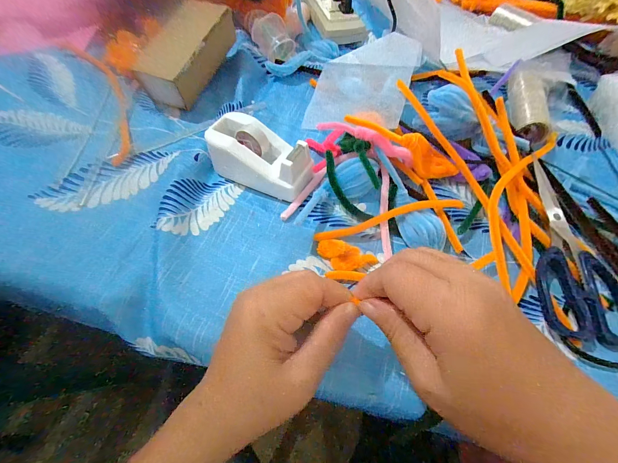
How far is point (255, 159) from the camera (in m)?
0.256
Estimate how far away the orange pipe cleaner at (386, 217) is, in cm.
26.2
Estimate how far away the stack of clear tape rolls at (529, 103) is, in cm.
35.6
